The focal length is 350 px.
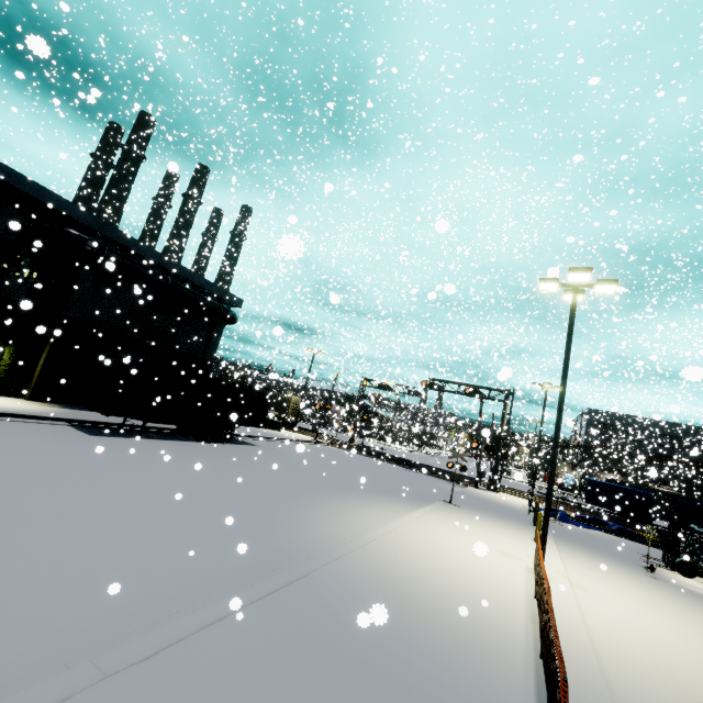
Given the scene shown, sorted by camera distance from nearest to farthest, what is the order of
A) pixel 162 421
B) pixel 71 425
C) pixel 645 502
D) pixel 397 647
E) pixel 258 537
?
pixel 397 647 < pixel 258 537 < pixel 71 425 < pixel 162 421 < pixel 645 502

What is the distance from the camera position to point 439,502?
1822 centimetres

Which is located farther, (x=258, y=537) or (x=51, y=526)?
(x=258, y=537)

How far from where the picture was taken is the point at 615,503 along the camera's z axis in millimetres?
26047

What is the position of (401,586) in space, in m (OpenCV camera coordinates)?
(1.05, 4.93, 7.39)

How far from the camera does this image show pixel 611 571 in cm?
1345

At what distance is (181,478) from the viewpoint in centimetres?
1230

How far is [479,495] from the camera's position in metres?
24.9

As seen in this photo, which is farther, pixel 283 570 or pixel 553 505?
pixel 553 505

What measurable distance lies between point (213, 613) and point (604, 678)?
6.72m

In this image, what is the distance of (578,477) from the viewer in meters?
64.5

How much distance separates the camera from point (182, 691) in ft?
11.9

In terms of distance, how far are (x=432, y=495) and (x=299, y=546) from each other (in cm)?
1476

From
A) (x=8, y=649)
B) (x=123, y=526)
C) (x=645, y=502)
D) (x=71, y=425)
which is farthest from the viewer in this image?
(x=645, y=502)

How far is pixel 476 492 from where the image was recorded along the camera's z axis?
26.3 metres

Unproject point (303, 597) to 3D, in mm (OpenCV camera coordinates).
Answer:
(-820, 4215, 6035)

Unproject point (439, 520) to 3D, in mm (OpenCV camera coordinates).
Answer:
(3616, 6896, 14375)

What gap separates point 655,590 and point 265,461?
17.1m

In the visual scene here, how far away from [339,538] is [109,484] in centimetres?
671

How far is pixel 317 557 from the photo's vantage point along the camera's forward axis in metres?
7.72

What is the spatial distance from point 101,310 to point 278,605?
22.5 meters

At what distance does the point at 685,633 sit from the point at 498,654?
7429mm

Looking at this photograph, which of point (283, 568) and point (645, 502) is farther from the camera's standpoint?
point (645, 502)
